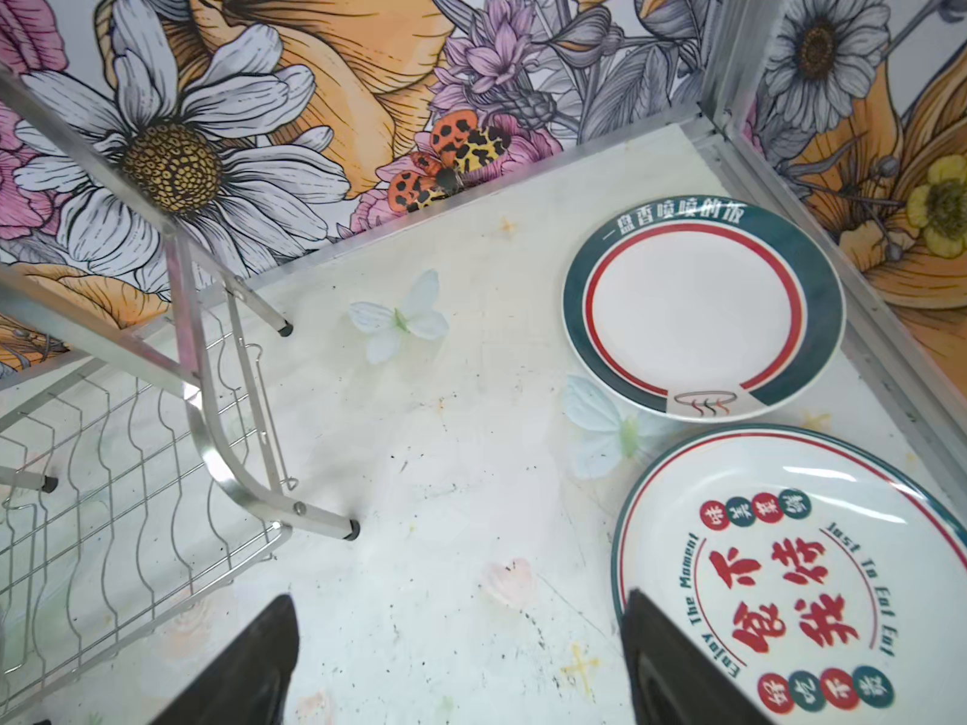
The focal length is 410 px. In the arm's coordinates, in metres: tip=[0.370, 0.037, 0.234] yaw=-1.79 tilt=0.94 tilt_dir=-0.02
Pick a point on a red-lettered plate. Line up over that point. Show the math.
Red-lettered plate: pixel (819, 589)
Going straight down, the gripper lands at: (542, 596)
Error right in the picture ~ 0.174 m
Error up in the picture ~ 0.006 m
Picture right, in the arm's axes = (cos(yaw), sin(yaw)) = (cos(-1.79), sin(-1.79)) = (-0.217, -0.976)
Picture up, in the arm's axes = (-sin(yaw), cos(yaw)) = (0.976, -0.217)
Move = error right * picture right + error up * picture up = 0.174 * (-0.217, -0.976) + 0.006 * (0.976, -0.217) = (-0.032, -0.171) m
Goal = tip + move = (0.370, 0.037) + (-0.032, -0.171) = (0.338, -0.134) m
Length of the move = sqrt((-0.032)**2 + (-0.171)**2) = 0.174 m
Lined up already (within 0.02 m)? 0.174 >= 0.02, so no
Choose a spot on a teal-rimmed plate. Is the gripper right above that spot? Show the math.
Teal-rimmed plate: pixel (703, 314)
Going straight down, the gripper lands at: (542, 596)
Error right in the picture ~ 0.152 m
Error up in the picture ~ 0.203 m
Picture right, in the arm's axes = (cos(yaw), sin(yaw)) = (cos(-1.79), sin(-1.79)) = (-0.217, -0.976)
Picture up, in the arm's axes = (-sin(yaw), cos(yaw)) = (0.976, -0.217)
Move = error right * picture right + error up * picture up = 0.152 * (-0.217, -0.976) + 0.203 * (0.976, -0.217) = (0.165, -0.192) m
Goal = tip + move = (0.370, 0.037) + (0.165, -0.192) = (0.535, -0.155) m
Length of the move = sqrt(0.165**2 + (-0.192)**2) = 0.253 m
Lined up (within 0.02 m)? 0.253 >= 0.02, so no
